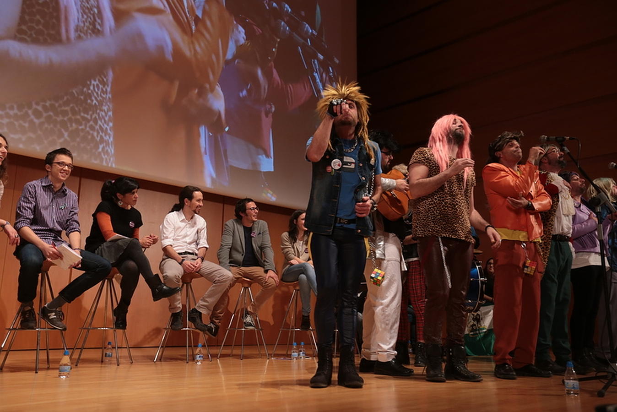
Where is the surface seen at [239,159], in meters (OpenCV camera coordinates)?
(-0.81, -0.54, 5.91)

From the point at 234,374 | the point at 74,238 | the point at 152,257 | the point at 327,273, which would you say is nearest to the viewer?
the point at 327,273

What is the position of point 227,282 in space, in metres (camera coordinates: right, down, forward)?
(-0.76, 0.72, 4.75)

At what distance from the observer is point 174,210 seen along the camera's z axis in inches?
193

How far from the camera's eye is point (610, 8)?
5.71m

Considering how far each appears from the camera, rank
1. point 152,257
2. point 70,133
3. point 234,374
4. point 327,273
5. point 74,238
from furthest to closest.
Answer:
point 152,257 → point 70,133 → point 74,238 → point 234,374 → point 327,273

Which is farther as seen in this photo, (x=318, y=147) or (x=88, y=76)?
(x=88, y=76)

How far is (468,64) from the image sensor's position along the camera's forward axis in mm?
6992

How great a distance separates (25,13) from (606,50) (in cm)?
589

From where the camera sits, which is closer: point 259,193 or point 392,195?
point 392,195

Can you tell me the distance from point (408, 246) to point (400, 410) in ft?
8.05

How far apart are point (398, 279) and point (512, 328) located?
0.72 metres

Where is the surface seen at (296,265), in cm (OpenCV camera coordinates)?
(-12, 61, 523)

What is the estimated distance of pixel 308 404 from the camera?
1841 millimetres

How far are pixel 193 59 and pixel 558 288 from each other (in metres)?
4.16

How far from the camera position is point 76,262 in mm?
3307

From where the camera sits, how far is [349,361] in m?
2.40

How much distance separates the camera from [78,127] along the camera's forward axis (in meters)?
4.67

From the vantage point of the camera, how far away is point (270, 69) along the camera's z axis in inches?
246

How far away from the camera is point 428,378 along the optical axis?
8.78 ft

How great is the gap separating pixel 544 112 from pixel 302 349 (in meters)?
4.00

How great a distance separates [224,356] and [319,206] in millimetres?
2814
